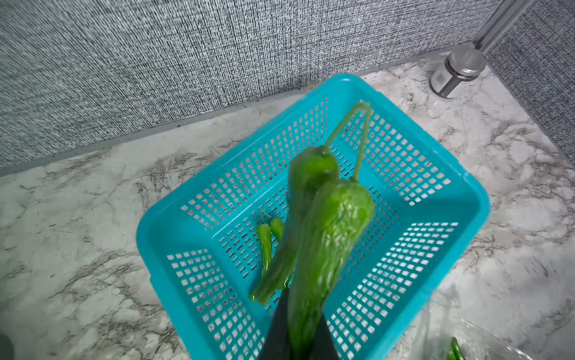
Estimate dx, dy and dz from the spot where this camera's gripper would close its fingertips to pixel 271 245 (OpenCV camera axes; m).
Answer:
(-0.031, 0.036, 0.199)

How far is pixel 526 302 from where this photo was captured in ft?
0.983

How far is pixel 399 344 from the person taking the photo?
0.276 meters

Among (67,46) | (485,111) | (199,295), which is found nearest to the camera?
(199,295)

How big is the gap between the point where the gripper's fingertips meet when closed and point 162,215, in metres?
0.198

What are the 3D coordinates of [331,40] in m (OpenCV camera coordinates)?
(0.076, -0.257, 0.388)

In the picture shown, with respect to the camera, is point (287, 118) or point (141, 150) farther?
point (141, 150)

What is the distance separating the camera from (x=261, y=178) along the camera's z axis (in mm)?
317

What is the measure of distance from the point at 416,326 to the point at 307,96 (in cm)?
34.1

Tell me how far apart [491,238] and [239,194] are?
413mm

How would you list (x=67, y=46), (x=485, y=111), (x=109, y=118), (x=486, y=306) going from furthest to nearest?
(x=485, y=111)
(x=109, y=118)
(x=486, y=306)
(x=67, y=46)

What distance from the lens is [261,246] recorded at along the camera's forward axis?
0.290 metres

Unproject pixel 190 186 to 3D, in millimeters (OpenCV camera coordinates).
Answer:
(-121, 4, 239)

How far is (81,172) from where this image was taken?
34.0cm

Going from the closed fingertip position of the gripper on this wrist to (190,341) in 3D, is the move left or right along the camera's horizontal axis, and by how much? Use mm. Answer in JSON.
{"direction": "left", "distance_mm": 96}

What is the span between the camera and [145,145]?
0.362m

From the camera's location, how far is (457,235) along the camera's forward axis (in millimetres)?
231

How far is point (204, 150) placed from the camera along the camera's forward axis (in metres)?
0.362

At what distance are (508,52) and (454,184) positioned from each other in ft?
1.498

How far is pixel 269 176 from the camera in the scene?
328mm

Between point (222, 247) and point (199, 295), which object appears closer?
point (199, 295)

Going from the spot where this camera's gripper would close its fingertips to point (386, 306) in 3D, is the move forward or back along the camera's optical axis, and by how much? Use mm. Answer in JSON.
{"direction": "forward", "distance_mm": 126}

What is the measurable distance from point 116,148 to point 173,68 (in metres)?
0.168

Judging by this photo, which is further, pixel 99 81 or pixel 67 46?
pixel 99 81

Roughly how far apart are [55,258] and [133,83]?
273 millimetres

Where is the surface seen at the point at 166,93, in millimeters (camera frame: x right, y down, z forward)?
(-225, -149, 359)

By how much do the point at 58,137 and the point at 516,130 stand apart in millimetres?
855
